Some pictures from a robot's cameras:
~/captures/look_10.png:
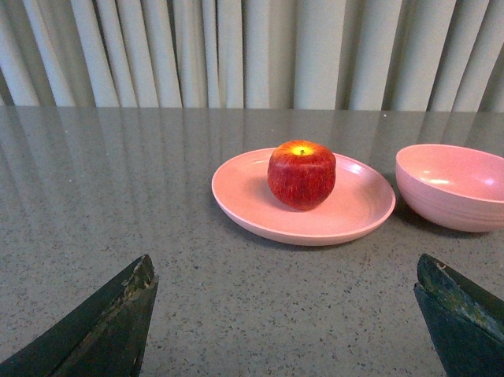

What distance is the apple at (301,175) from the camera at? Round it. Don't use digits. Thirty centimetres
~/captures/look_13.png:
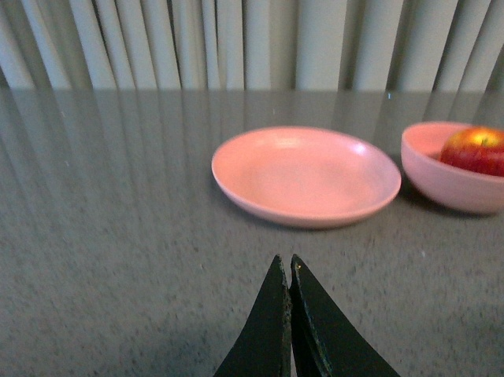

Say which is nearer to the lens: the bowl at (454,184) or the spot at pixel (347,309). The spot at pixel (347,309)
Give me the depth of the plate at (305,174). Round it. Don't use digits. Thirty-six centimetres
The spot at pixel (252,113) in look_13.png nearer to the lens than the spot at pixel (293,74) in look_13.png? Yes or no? Yes
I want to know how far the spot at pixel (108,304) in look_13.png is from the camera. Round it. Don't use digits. Twenty-one centimetres
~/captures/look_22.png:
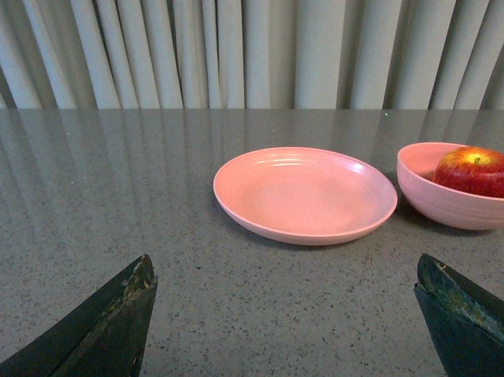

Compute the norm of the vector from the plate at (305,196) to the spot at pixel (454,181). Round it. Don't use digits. Fifteen centimetres
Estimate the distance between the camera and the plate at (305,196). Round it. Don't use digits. Thirty-six centimetres
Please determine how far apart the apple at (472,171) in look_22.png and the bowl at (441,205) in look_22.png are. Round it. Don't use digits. Six centimetres
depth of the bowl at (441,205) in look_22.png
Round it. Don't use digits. Twenty-eight centimetres
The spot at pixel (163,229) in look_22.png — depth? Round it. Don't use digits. Thirty-one centimetres
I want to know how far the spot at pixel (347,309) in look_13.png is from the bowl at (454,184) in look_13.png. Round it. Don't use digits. Fifteen centimetres
